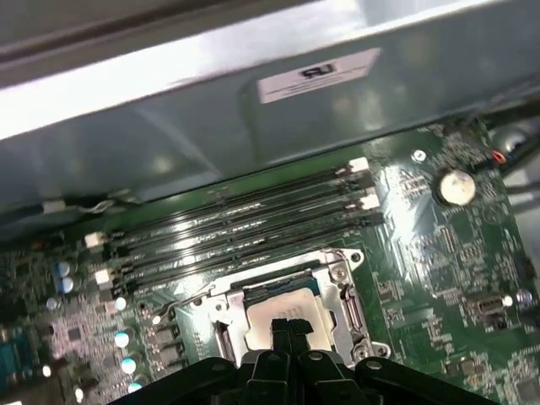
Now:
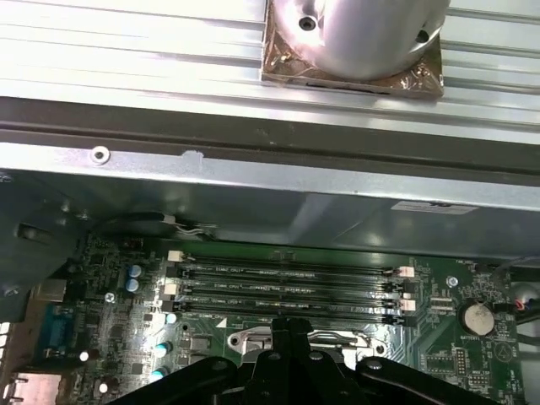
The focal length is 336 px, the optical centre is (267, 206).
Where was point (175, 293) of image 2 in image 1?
[110, 278]
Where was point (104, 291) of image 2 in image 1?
[44, 300]
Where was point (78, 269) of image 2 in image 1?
[7, 288]
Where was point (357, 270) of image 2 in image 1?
[304, 182]
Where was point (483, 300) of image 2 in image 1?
[459, 165]
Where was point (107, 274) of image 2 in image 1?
[40, 282]
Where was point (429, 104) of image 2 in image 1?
out of view
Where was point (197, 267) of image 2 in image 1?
[131, 240]
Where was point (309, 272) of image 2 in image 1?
[252, 203]
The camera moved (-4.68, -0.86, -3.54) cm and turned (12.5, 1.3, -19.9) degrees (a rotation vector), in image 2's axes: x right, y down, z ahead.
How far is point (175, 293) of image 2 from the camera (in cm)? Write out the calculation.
Same point in image 1: (110, 278)
Lens distortion: small
Corrected for the turn = (110, 278) rotated by (-12.5, -1.3, 19.9) degrees = (62, 294)
Parallax in x = 62 - 175 = -113 px
Pixels from centre = 62 - 267 = -205 px
Depth = (focal length * move right - pixels from centre * move ahead) / parallax = (336 * (-4.68) - (-205) * (-3.54)) / (-113) = (-1572.48 - 725.7) / (-113) = -2298.18 / (-113) = 20.3 cm
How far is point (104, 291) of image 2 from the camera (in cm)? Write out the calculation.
Same point in image 1: (44, 300)
Lens distortion: small
Corrected for the turn = (44, 300) rotated by (-12.5, -1.3, 19.9) degrees = (-15, 293)
Parallax in x = -15 - 104 = -119 px
Pixels from centre = -15 - 267 = -282 px
Depth = (focal length * move right - pixels from centre * move ahead) / parallax = (336 * (-4.68) - (-282) * (-3.54)) / (-119) = (-1572.48 - 998.28) / (-119) = -2570.76 / (-119) = 21.6 cm
